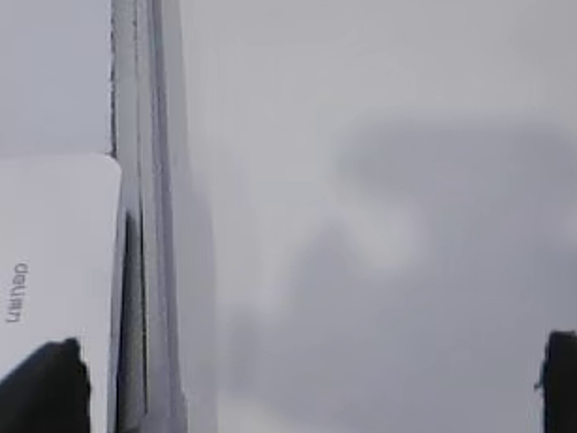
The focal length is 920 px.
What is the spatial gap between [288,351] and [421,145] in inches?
4.48

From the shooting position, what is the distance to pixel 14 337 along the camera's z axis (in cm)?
30.7

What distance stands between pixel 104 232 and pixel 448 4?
0.219 meters

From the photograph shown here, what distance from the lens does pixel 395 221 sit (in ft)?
1.242

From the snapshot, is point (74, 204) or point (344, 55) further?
point (344, 55)

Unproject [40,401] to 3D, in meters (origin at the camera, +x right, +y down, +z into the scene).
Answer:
(-0.027, 0.020, 0.101)

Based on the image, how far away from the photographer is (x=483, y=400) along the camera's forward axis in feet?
1.087

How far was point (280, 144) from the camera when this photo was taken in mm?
405

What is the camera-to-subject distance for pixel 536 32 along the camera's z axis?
17.20 inches

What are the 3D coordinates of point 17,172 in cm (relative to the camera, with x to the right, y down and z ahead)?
(-10.3, -1.7, 35.5)

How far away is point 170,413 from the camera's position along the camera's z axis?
0.325 m

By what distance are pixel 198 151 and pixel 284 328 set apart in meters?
0.096

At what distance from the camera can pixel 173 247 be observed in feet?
1.234

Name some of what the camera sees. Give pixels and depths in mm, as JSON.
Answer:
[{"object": "eraser", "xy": [15, 313], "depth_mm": 311}]

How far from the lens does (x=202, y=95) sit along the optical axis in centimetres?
42.5

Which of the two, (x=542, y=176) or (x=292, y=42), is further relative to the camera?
(x=292, y=42)

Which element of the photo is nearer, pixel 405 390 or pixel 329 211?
pixel 405 390

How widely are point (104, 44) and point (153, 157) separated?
0.073m
